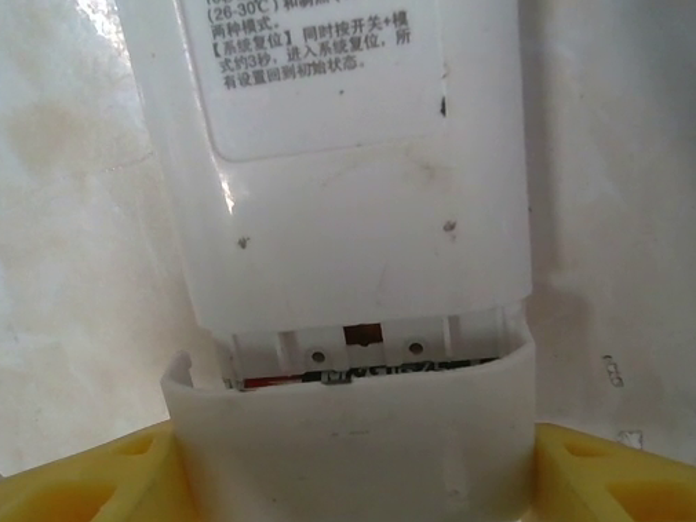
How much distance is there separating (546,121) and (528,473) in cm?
5.5

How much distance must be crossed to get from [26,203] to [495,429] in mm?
91

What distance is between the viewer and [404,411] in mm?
79

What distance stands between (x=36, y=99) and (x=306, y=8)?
56mm

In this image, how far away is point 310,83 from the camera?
0.069 metres

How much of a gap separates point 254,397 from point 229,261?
2.0cm

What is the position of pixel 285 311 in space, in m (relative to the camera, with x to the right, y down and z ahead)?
(-0.009, 0.007, 0.078)

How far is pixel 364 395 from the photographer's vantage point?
0.079 metres

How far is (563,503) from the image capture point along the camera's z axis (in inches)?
2.90

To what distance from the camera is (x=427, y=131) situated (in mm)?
69

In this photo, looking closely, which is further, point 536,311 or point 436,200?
point 536,311

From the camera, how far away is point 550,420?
10.2 centimetres

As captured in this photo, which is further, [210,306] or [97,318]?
[97,318]

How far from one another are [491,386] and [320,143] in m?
0.042

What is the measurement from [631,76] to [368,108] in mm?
44

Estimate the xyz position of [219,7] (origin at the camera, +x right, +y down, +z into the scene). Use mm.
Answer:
(-16, -32, 67)

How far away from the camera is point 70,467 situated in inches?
2.95

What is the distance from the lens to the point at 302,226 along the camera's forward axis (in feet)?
0.244

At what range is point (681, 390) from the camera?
0.319ft

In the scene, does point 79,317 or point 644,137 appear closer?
point 644,137

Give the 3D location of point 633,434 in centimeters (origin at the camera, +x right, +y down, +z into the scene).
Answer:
(5.4, 3.3, 10.1)
